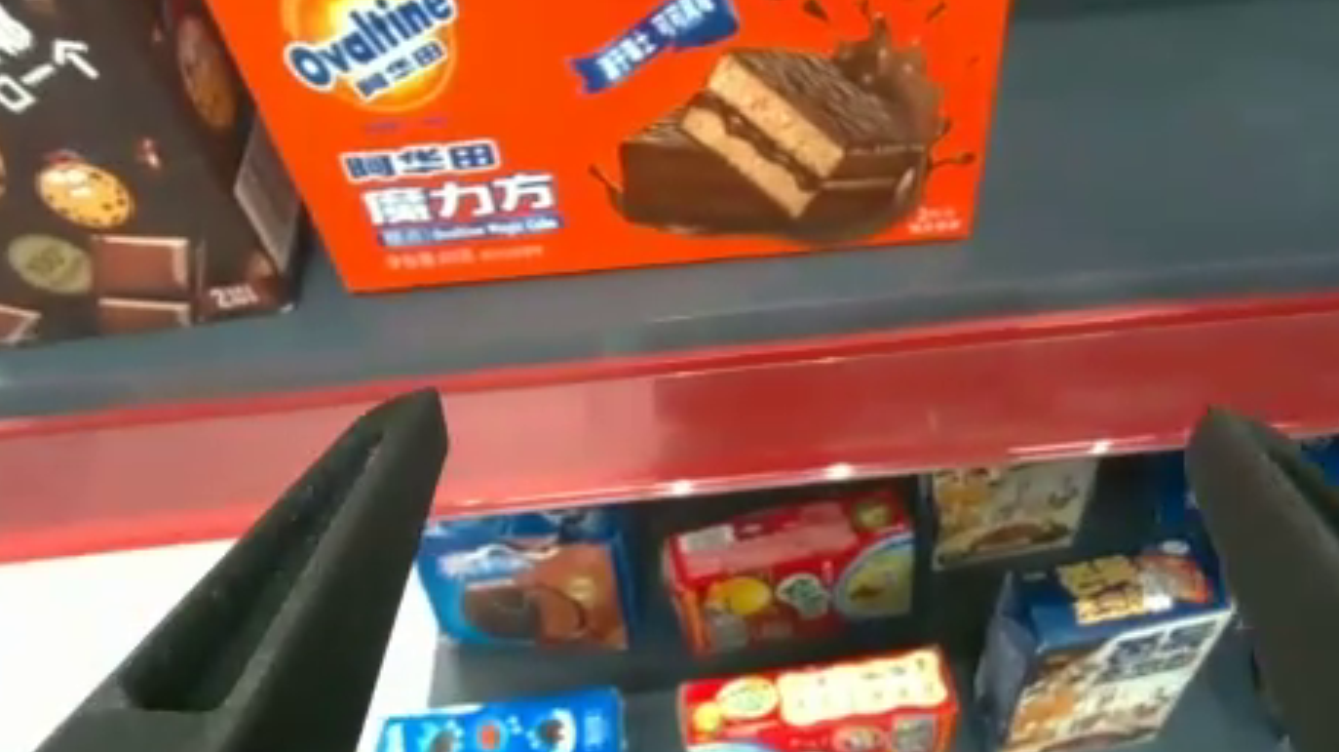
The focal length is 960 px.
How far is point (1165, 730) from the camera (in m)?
0.589
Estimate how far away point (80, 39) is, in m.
0.200
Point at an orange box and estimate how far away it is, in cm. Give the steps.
Position in the image: (548, 109)
Edges: (264, 119), (989, 119)
Size in the image = 989 − 264 = 725 px
Real size ≈ 17.2 cm
Depth = focal length × real size ÷ size in the image = 960 × 17.2 ÷ 725 = 22.8 cm
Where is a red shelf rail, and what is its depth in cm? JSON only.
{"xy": [893, 402], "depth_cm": 25.7}
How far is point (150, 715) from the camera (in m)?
0.078
